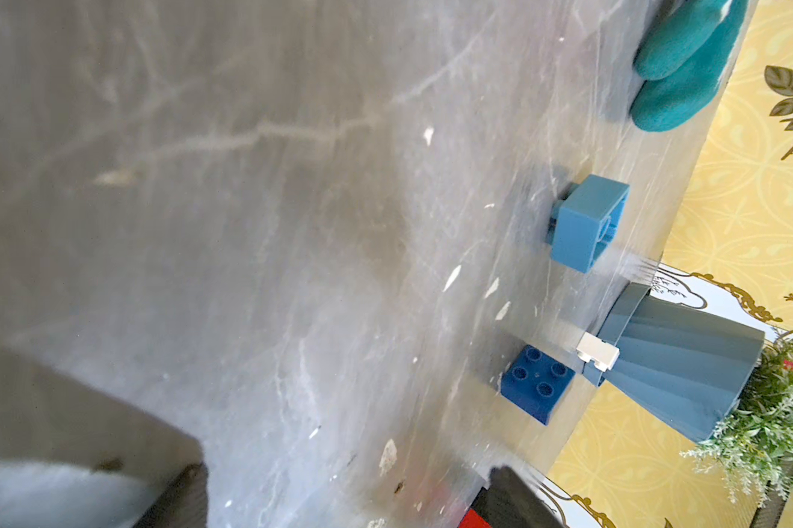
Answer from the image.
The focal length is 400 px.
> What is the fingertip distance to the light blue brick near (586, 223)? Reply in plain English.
16.1 cm from the fingertips.
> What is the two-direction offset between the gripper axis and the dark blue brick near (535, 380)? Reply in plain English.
It's 12.2 cm to the right and 8.8 cm down.
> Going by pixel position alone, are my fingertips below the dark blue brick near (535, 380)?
Yes.
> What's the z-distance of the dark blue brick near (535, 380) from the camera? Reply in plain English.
It's 25.2 cm away.
